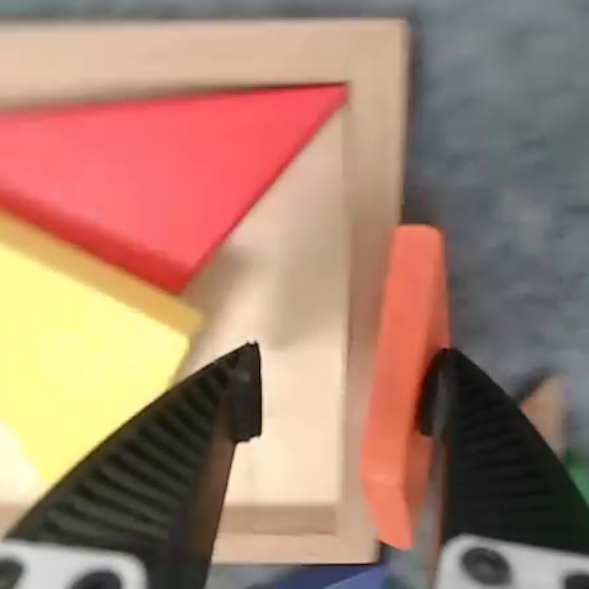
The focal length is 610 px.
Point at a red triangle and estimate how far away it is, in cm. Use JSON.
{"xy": [138, 168], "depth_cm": 11.8}
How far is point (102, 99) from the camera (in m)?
0.115
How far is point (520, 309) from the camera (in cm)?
13.2
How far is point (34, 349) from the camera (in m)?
0.125
